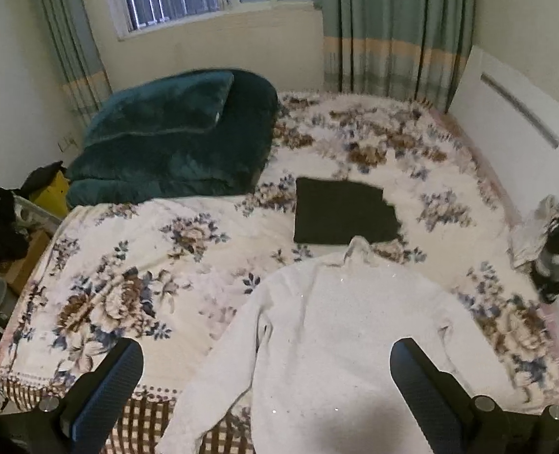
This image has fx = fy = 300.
The camera's distance to the spot at <177, 18> is greater than its distance to the spot at <470, 337> by 0.9 m.
The distance between the camera and the spot at <401, 126> comes out to 1.1 m.
In the depth comparison of the spot at <205, 372> and the spot at <280, 64>, the closer one is the spot at <205, 372>.
The scene depth at the spot at <344, 58> is 1.4 m.
A string stretched from the spot at <177, 18> to the spot at <403, 102> would measure 1.4 m.
Going straight from the spot at <401, 126> to the spot at <205, 372> covers 1.1 m.
